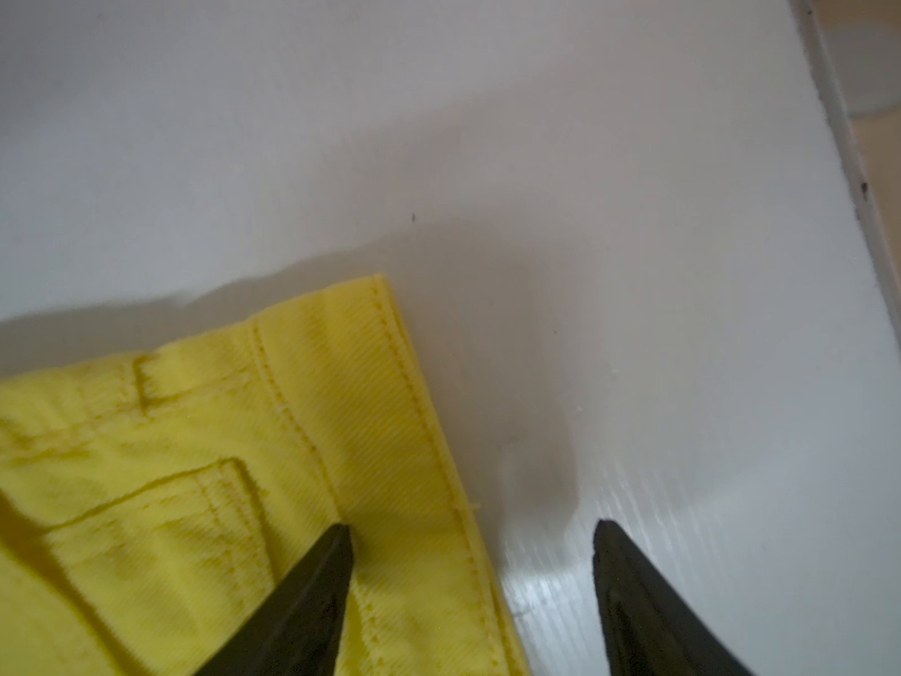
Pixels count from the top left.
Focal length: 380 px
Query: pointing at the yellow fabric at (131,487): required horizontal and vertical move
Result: left 8.3 cm and up 1.5 cm
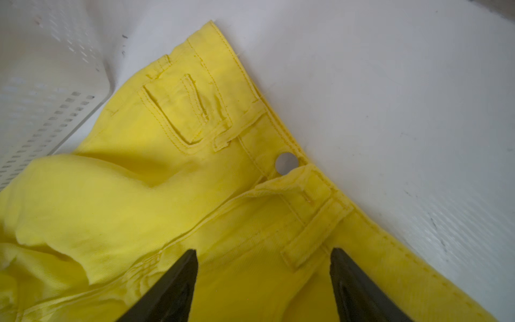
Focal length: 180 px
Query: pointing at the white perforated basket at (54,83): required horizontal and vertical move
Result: left 19.9 cm and up 7.1 cm
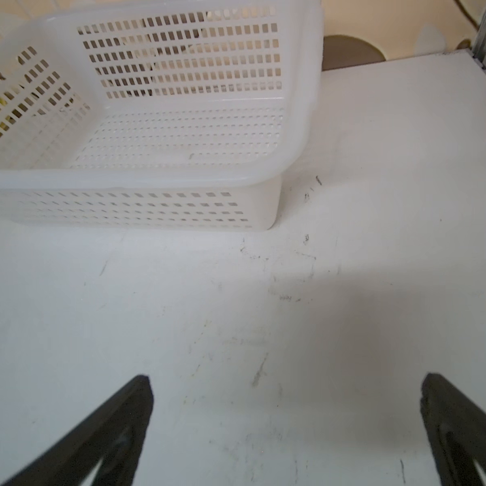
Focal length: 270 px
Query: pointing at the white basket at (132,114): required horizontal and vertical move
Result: left 22.2 cm and up 6.3 cm
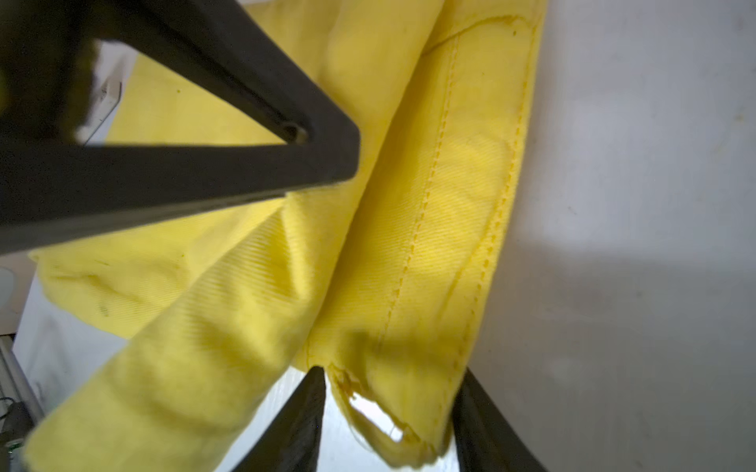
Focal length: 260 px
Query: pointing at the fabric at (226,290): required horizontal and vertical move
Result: left 5.3 cm and up 3.1 cm
